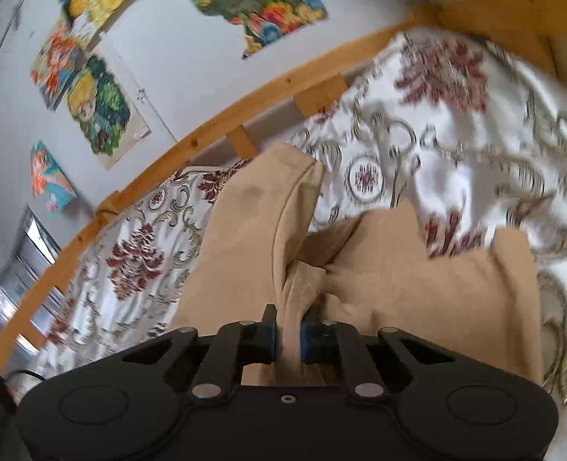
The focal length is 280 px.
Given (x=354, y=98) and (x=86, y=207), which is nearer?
(x=354, y=98)

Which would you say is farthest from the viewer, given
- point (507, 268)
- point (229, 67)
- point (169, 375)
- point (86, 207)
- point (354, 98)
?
point (86, 207)

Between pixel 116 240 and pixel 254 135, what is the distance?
0.46 m

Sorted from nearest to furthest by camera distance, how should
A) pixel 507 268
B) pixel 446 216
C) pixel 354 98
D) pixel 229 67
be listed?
pixel 507 268
pixel 446 216
pixel 354 98
pixel 229 67

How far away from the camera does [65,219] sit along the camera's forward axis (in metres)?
1.10

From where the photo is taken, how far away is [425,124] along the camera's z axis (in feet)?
0.99

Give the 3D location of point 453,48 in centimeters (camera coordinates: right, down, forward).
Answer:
(26.8, -29.7, 31.0)

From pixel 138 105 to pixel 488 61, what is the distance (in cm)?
90.9

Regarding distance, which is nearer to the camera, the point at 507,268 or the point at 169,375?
the point at 169,375

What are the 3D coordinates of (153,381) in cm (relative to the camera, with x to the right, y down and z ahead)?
(-3.1, 3.5, 5.4)

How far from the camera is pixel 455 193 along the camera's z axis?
22.3 centimetres

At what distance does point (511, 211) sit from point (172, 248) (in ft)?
2.06

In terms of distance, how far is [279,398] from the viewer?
0.05 m

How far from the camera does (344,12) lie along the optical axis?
1.685ft

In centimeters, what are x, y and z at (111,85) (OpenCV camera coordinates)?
(-57.1, -48.6, 69.6)

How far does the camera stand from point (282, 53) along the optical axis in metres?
0.60

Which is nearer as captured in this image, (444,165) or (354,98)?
(444,165)

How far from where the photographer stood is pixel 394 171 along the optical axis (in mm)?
326

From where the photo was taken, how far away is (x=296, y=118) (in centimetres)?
65.4

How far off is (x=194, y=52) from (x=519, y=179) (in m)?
0.79

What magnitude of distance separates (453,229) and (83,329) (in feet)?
2.18

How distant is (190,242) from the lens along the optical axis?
0.59 metres
